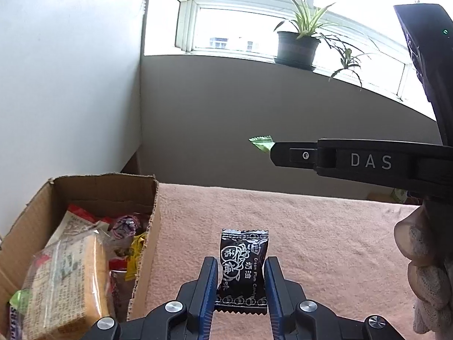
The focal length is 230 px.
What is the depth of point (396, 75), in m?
1.256
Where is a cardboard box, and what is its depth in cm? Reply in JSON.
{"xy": [110, 194], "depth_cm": 25.9}
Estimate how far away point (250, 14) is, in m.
1.059
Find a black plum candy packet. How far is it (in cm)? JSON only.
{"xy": [240, 291], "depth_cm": 10.9}
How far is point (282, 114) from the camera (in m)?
0.717
